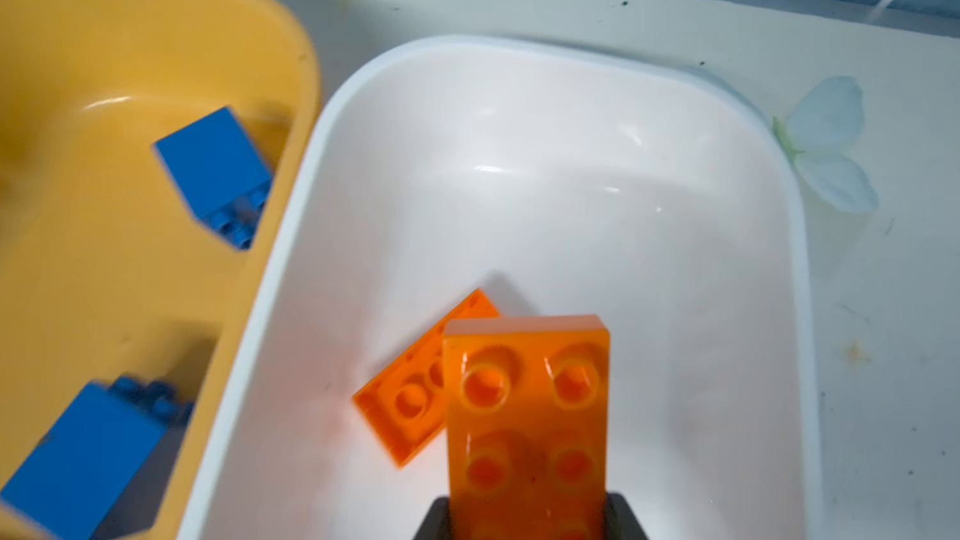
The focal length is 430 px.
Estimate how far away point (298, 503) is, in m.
0.150
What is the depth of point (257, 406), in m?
0.123
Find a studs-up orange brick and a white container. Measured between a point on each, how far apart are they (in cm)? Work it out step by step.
Studs-up orange brick: pixel (522, 369), depth ≈ 8.0 cm
White container: pixel (578, 181), depth ≈ 20.6 cm
Difference in the image plane ≈ 6.2 cm
Depth difference = 20.6 − 8.0 = 12.6 cm
Distance = √(difference in the image plane² + depth difference²) = √(6.2² + 12.6²) = 14.0 cm
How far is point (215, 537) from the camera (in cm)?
11.3
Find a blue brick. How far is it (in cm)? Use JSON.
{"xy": [215, 165], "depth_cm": 17.2}
